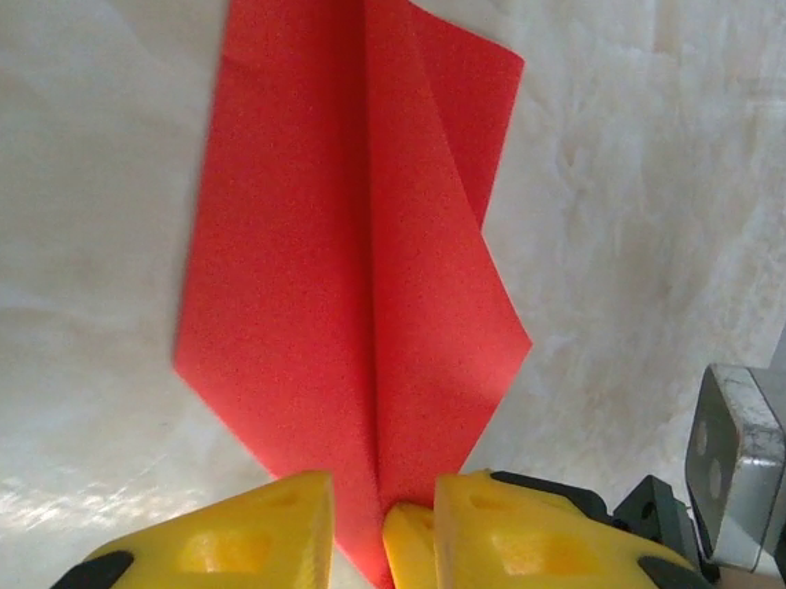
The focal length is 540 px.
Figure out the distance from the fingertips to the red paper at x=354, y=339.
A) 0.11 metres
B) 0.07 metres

B) 0.07 metres

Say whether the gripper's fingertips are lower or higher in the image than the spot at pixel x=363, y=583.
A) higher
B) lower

A) higher

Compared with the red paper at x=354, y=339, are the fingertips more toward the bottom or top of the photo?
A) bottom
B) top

A) bottom

